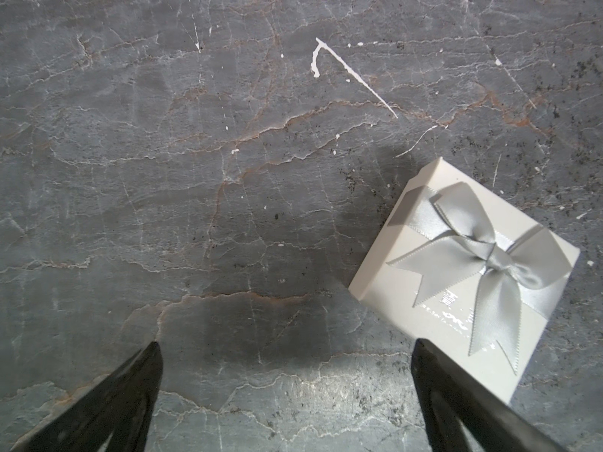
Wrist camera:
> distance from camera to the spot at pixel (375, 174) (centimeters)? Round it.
16 cm
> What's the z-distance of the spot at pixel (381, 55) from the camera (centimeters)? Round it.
16 cm
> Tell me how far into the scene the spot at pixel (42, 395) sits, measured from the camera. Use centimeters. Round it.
13 cm
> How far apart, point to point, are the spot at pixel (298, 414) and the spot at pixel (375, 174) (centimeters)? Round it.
13 cm
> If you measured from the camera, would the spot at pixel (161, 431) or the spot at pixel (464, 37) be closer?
the spot at pixel (161, 431)
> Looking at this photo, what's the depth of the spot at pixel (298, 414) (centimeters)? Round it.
14 cm
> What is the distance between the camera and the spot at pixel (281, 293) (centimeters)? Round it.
14 cm
